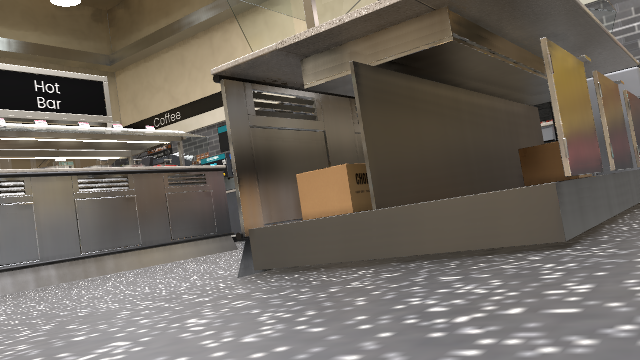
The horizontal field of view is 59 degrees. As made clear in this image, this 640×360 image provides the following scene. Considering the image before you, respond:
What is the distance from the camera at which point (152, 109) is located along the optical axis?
1200.9 cm

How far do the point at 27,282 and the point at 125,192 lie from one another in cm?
108.5

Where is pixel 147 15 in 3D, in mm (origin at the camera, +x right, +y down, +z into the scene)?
(-3681, -3510, 11997)

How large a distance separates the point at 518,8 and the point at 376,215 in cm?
93.5

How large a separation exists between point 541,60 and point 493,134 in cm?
44.9

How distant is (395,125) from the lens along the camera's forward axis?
2159 millimetres

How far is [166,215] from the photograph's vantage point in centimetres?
507.9

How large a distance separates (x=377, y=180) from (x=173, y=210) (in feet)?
11.578

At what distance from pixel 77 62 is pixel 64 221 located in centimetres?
849.3

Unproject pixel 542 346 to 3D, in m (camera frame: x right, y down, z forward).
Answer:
(0.265, 0.198, 0.668)

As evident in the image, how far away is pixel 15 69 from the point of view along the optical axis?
5.082 meters

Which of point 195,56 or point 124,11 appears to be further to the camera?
point 124,11

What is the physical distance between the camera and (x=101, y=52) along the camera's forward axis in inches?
494.25

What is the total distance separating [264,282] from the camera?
194.2 cm

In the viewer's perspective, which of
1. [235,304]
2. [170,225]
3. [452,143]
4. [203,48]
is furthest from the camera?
[203,48]

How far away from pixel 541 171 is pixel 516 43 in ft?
1.960

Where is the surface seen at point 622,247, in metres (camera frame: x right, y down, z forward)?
(0.772, 0.172, 1.434)

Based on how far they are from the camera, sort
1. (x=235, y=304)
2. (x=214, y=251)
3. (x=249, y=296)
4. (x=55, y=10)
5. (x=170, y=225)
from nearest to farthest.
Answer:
(x=235, y=304), (x=249, y=296), (x=170, y=225), (x=214, y=251), (x=55, y=10)

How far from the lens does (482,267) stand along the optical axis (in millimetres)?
1462

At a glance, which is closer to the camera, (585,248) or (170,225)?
(585,248)

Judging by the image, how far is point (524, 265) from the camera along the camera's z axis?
1379 millimetres

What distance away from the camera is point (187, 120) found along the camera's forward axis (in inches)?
444.51
